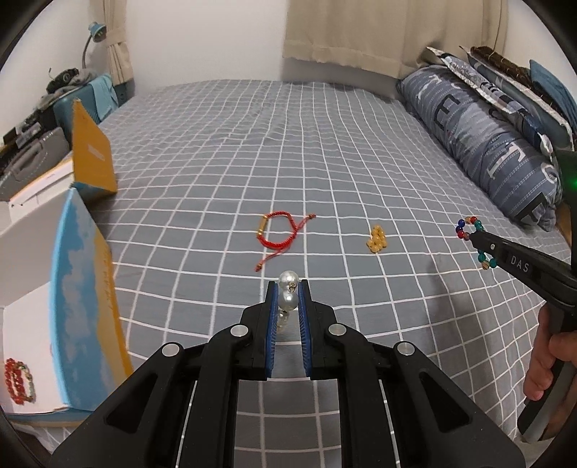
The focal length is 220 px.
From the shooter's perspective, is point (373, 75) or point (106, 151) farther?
point (373, 75)

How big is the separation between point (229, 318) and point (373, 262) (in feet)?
0.62

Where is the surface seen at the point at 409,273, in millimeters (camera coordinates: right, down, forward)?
(164, 49, 264)

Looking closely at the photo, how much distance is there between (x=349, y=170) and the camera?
1.489ft

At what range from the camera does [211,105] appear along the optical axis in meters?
0.71

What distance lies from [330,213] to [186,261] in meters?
0.22

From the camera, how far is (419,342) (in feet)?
0.65

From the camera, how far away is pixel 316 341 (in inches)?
2.81

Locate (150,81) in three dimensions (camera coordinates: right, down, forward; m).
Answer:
(-0.747, -0.844, 0.811)

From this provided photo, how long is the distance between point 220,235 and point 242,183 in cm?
13.0

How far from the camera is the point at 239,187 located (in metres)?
0.38

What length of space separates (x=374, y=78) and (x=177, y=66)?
100.8 cm

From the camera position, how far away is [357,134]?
620 mm

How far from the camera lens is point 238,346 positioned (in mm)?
67

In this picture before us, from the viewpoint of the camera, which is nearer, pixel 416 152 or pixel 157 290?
pixel 157 290

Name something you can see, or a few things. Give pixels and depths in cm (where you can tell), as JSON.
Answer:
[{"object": "pearl bracelet", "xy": [289, 288]}, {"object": "amber bead bracelet", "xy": [377, 239]}, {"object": "open box", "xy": [72, 288]}, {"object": "red bead bracelet", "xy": [16, 380]}, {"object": "red cord bracelet", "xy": [280, 234]}, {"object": "grey checked bedspread", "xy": [325, 151], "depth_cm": 50.9}]

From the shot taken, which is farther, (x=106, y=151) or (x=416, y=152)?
(x=416, y=152)

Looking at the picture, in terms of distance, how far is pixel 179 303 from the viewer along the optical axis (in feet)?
0.70
